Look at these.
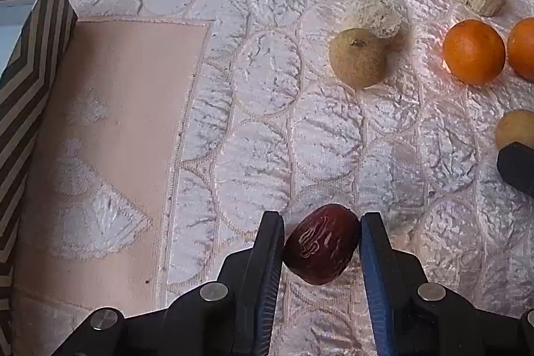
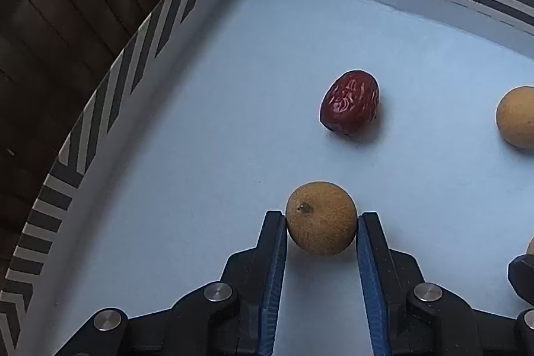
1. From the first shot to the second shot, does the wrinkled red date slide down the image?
no
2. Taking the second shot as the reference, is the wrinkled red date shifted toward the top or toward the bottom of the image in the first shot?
toward the bottom
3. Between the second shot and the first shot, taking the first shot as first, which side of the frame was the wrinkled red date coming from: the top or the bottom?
the bottom
